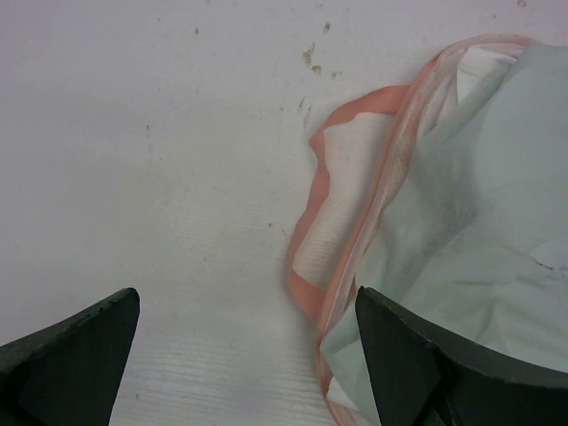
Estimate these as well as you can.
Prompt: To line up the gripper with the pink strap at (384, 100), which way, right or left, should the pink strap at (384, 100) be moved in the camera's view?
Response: left

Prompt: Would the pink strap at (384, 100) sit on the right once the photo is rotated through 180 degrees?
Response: no

